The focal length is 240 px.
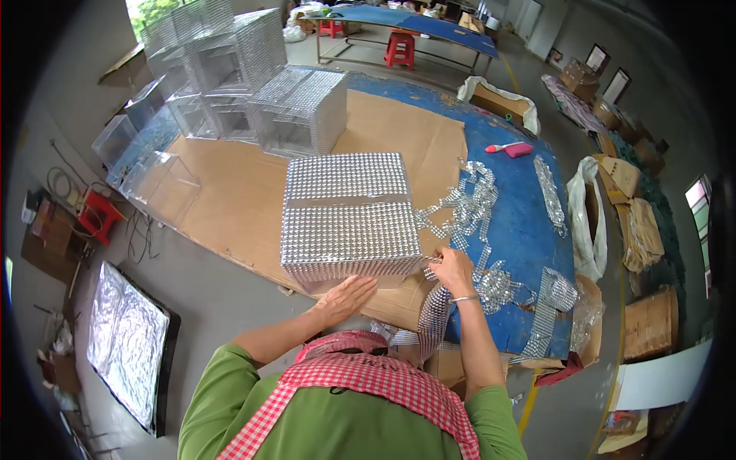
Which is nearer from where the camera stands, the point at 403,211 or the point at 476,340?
the point at 476,340

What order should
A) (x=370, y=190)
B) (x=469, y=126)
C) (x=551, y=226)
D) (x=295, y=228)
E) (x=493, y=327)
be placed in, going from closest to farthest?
(x=295, y=228) < (x=370, y=190) < (x=493, y=327) < (x=551, y=226) < (x=469, y=126)

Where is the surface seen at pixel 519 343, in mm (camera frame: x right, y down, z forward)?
(490, 349, 572)

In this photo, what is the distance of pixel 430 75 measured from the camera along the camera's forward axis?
6.622ft

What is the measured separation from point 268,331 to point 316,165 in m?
0.35

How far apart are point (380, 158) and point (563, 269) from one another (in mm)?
832

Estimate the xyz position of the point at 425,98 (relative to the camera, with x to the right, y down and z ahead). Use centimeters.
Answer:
(30.5, -68.3, 102.4)

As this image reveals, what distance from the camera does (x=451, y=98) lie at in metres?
1.06

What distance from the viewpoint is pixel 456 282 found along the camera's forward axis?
1.310 ft

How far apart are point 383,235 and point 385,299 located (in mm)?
262

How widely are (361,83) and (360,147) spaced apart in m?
0.44

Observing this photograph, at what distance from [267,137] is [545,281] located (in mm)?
1146

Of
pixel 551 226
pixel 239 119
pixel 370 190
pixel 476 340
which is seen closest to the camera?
pixel 476 340

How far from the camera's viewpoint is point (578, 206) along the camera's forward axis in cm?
80.1

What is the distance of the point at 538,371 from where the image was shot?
674 millimetres

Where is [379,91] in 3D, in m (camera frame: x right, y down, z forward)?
(0.071, -0.702, 1.009)

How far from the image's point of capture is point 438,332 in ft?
1.86

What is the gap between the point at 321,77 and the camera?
65.0 cm

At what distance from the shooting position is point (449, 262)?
0.42 metres

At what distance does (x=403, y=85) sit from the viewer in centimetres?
106.9

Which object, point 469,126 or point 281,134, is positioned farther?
point 469,126

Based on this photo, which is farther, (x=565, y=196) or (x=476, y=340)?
(x=565, y=196)

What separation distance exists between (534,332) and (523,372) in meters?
0.86
